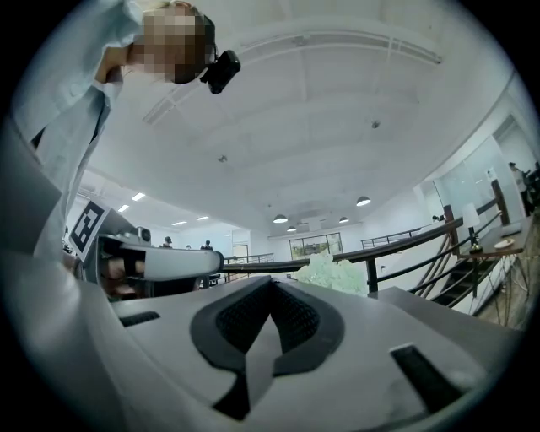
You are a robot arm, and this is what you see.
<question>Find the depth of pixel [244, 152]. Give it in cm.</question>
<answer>Around 309.5 cm.</answer>
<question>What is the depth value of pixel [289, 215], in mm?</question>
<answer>Around 7132 mm.</answer>
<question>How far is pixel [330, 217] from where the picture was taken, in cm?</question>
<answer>Around 667.0 cm.</answer>
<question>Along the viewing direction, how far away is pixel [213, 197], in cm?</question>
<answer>Around 356.4 cm.</answer>
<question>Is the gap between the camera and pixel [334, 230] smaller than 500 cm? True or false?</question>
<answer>False.</answer>
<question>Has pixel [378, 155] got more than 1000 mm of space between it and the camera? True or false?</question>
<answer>True.</answer>
